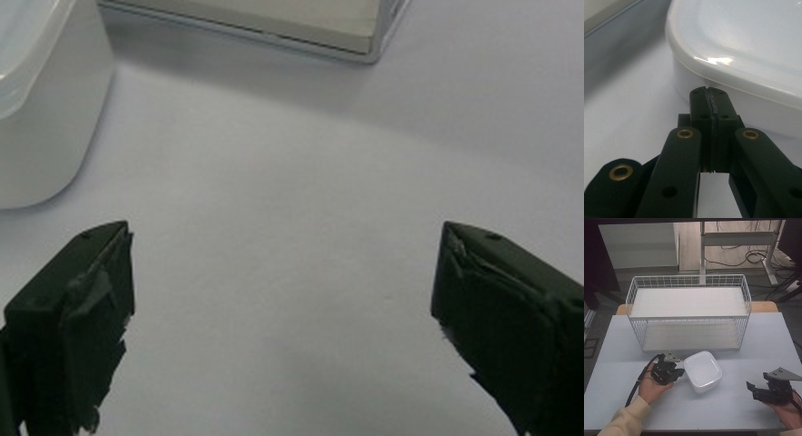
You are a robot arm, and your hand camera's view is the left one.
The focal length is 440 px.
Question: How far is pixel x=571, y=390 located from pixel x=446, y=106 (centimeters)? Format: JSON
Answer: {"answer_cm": 17.1}

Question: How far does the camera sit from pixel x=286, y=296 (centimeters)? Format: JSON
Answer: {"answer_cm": 16.1}

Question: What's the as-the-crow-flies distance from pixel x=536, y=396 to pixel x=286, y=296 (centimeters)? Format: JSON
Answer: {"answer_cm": 9.7}

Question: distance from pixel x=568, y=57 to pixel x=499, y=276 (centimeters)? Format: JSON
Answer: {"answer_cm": 21.4}

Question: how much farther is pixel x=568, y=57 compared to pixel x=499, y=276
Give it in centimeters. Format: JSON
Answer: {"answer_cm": 16.2}

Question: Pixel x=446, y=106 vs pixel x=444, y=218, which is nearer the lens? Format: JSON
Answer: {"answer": "pixel x=444, y=218"}

